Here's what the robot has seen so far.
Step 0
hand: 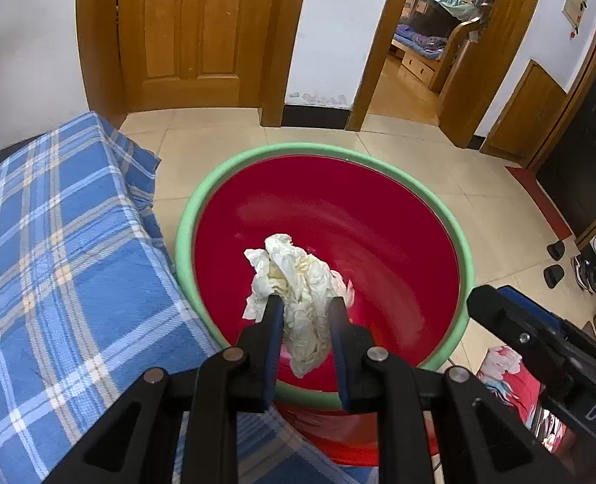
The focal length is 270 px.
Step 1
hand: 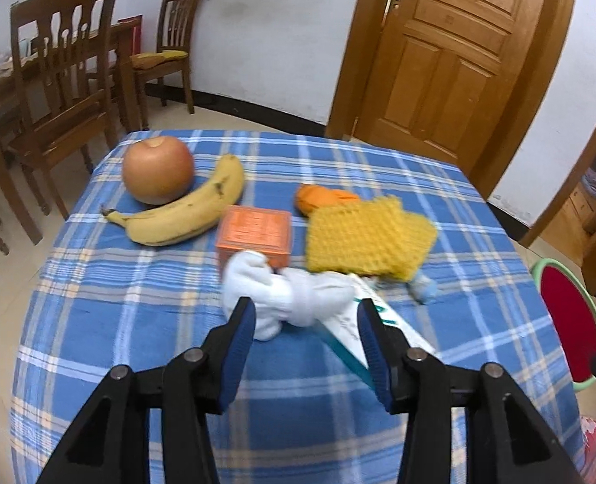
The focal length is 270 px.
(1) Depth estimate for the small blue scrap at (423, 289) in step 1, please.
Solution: About 0.20 m
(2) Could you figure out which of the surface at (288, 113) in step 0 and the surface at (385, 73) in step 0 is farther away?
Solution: The surface at (385, 73) in step 0
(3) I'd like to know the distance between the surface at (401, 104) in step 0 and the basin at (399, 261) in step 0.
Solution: About 2.01 m
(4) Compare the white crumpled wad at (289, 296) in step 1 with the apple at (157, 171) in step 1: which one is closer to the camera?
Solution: The white crumpled wad
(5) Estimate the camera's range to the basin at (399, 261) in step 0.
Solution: About 0.30 m
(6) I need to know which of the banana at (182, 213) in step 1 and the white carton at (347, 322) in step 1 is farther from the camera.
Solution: The banana
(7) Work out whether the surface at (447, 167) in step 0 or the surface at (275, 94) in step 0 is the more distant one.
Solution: The surface at (447, 167) in step 0
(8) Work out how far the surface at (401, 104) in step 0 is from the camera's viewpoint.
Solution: About 1.81 m
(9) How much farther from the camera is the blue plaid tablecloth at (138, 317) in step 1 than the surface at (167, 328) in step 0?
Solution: 0.04 m
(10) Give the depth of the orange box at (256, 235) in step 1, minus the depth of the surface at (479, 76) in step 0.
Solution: -1.03 m
